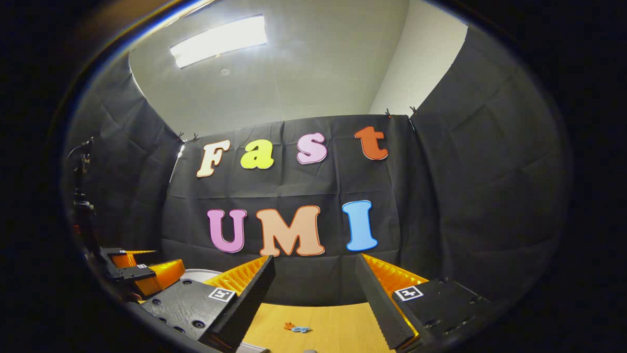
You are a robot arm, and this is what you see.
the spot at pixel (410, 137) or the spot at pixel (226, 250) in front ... the spot at pixel (226, 250)
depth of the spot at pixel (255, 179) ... 42.5 inches
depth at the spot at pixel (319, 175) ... 41.2 inches
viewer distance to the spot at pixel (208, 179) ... 44.6 inches
